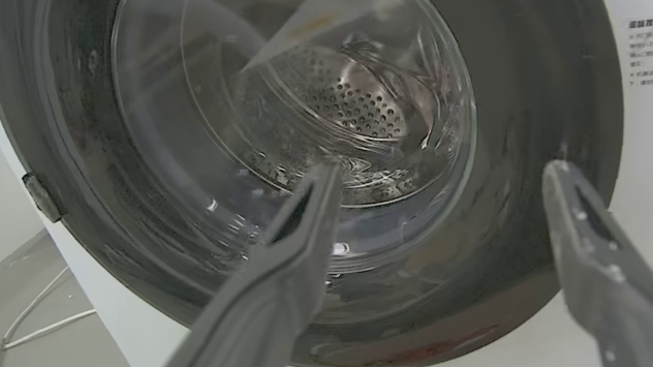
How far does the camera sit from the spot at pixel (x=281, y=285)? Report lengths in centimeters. 9.2
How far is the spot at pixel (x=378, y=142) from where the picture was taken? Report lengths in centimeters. 46.9
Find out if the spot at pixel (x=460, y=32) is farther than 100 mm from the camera Yes.
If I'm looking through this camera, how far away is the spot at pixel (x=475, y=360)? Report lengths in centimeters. 50.6
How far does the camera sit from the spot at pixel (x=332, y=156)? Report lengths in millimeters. 495
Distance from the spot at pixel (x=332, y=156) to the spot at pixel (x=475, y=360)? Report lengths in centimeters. 24.9
